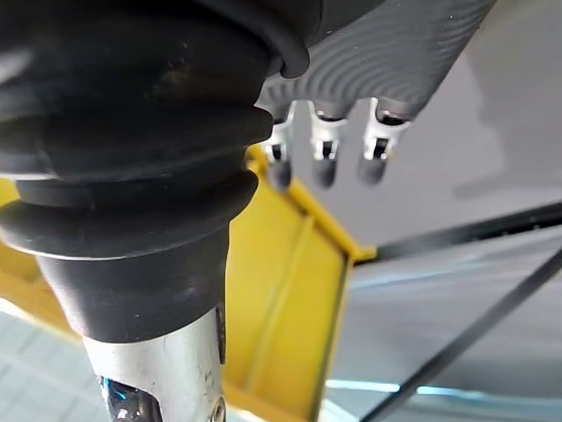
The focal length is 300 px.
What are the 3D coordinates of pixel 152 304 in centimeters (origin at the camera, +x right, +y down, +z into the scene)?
(-3.1, 2.3, 7.2)

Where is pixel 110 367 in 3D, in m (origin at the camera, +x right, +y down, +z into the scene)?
(-0.045, 0.041, 0.079)

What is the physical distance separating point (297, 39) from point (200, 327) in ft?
0.262

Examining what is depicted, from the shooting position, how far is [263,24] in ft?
0.207

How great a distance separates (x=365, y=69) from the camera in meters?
0.115

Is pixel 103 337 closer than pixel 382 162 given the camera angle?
Yes

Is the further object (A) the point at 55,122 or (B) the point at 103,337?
(B) the point at 103,337

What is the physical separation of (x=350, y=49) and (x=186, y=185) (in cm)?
7.6

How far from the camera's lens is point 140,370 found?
7.9 cm

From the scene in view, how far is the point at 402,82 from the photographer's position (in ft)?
0.405

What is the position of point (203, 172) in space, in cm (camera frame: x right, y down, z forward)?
(-1.7, -0.8, 6.6)

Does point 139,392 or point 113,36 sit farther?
point 139,392

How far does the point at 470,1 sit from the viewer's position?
0.082 metres

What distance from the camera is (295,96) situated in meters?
0.130

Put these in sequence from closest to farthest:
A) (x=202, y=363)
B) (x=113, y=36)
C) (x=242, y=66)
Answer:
(x=113, y=36), (x=242, y=66), (x=202, y=363)

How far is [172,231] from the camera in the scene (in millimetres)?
61

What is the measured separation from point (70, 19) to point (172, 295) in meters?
0.058

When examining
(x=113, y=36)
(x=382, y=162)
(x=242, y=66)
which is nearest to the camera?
(x=113, y=36)

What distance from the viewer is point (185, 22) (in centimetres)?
5.0

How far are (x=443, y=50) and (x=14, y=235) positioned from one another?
132mm

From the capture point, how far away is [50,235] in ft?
0.185

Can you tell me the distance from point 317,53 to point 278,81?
0.017m
